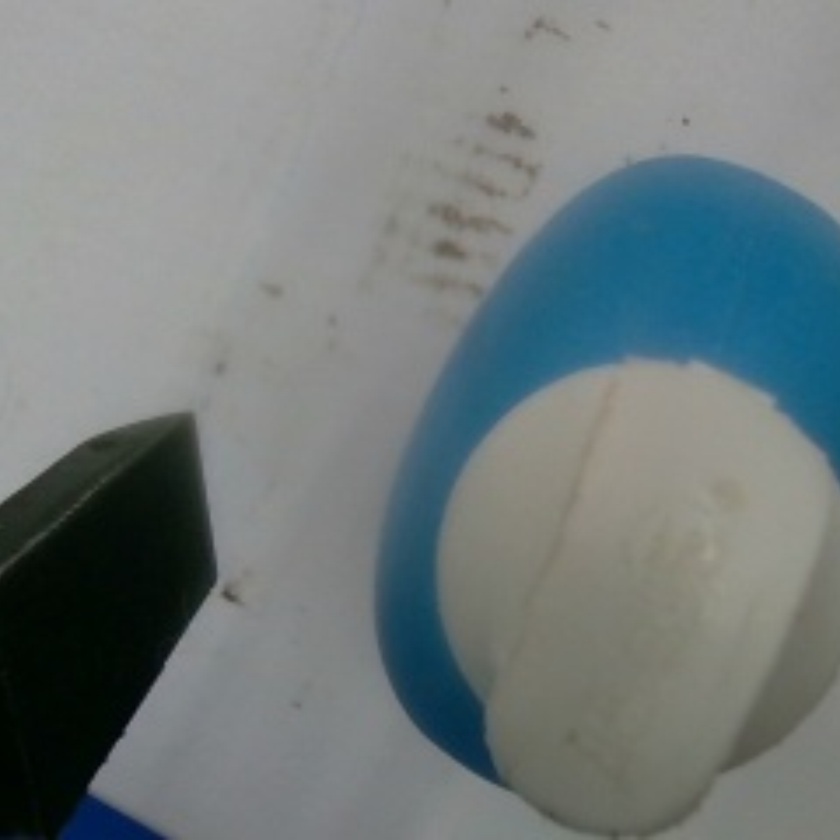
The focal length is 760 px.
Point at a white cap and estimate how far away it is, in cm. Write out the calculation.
Pixel: (649, 551)
Opposite edges: (574, 375), (722, 768)
Size in pixels = √((722 - 574)² + (768 - 375)²) = 420 px
True size ≈ 3.1 cm
Distance = focal length × true size / size in pixels = 760 × 3.1 / 420 = 5.6 cm
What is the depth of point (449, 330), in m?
0.249
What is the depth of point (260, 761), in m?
0.254
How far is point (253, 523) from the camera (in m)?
0.254
